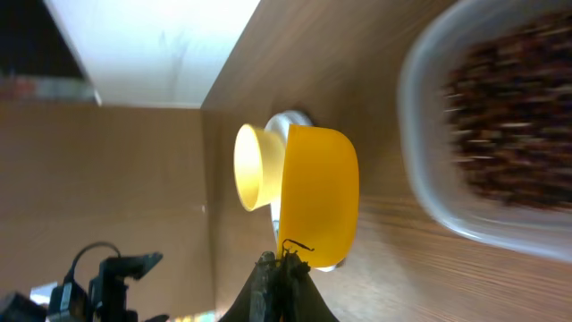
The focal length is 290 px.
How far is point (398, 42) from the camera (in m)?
0.266
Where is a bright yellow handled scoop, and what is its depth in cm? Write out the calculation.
Location: (320, 175)
Edge pixels: (315, 267), (324, 129)
Size in the image = sqrt((324 - 315)^2 + (267 - 129)^2) = 138 px
Real size: about 6.0 cm
Depth = focal length * real size / size in the image = 290 * 6.0 / 138 = 12.6 cm
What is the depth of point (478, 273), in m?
0.208
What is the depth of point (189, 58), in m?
0.781
